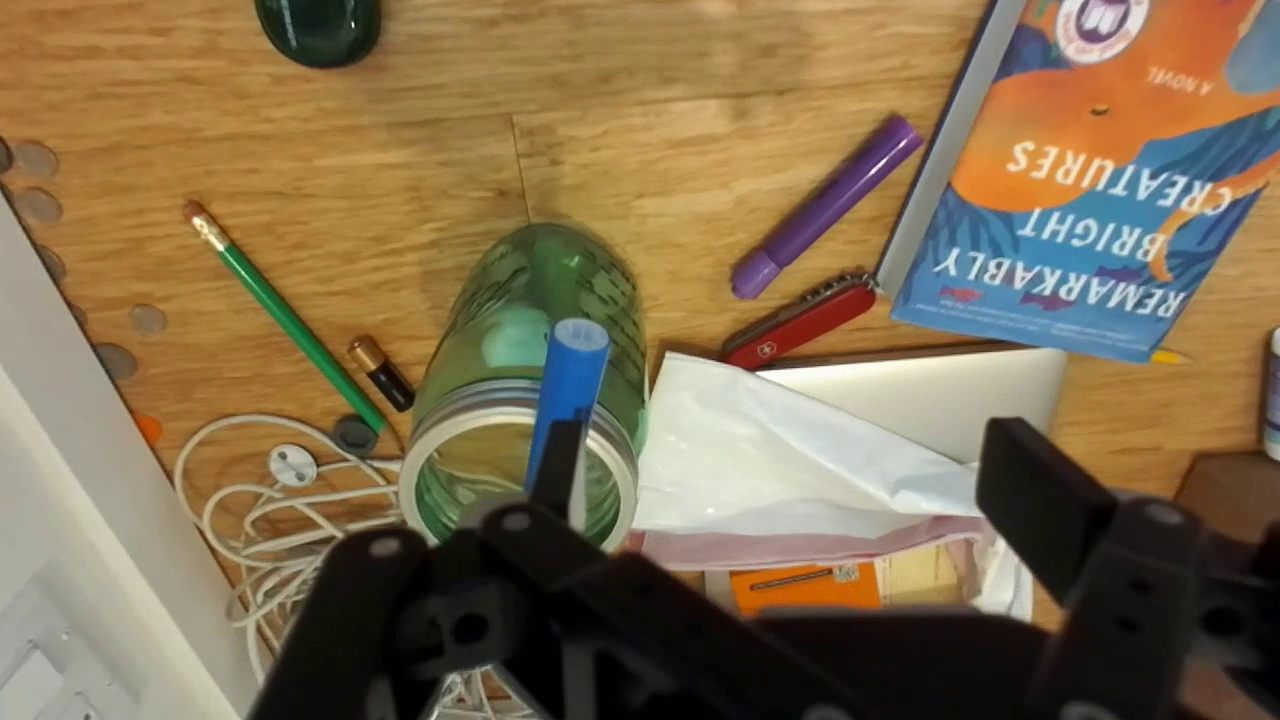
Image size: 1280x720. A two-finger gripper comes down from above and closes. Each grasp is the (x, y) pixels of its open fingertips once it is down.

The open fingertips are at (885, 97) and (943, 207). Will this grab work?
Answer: No

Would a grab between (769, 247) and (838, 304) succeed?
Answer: No

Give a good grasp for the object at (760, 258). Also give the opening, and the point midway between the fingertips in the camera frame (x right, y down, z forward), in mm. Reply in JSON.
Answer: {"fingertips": [[792, 188], [839, 234]], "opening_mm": 37, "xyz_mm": [89, -80, 381]}

